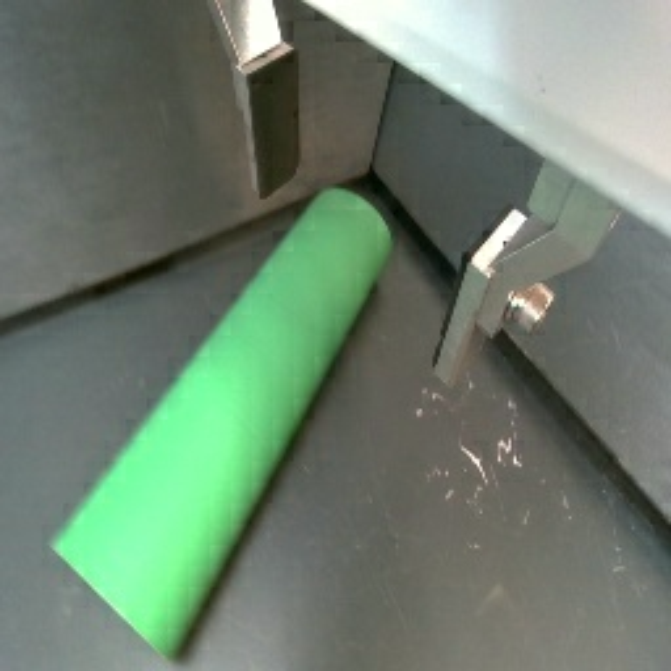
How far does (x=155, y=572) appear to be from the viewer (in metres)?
0.108

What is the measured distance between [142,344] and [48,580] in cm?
7.4

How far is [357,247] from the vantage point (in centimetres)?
18.0

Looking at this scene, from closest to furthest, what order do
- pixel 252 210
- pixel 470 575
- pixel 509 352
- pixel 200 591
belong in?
pixel 200 591 → pixel 470 575 → pixel 509 352 → pixel 252 210

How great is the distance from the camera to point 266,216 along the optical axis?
216 millimetres

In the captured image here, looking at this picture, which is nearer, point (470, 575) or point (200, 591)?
point (200, 591)

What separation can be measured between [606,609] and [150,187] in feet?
0.720

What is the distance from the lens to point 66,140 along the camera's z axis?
174mm

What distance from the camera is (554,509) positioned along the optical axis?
15.2 centimetres

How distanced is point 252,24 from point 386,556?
0.471ft

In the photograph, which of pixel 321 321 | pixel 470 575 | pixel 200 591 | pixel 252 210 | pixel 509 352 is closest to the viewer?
pixel 200 591

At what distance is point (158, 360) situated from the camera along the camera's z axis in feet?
0.569

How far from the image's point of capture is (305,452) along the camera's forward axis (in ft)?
0.515

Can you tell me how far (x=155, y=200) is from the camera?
0.191 metres

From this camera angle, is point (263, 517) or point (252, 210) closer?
point (263, 517)

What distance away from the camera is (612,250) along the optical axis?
0.162 metres

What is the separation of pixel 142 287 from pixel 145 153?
0.151ft

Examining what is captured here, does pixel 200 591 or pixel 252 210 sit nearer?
pixel 200 591

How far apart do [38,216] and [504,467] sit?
0.207 m

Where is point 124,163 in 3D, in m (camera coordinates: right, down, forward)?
(-0.092, -0.059, 0.184)

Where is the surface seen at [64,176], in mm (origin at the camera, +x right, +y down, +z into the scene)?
(-114, -52, 175)

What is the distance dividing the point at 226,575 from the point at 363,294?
9.9 centimetres

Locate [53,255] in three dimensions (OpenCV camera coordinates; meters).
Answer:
(-0.119, -0.027, 0.176)
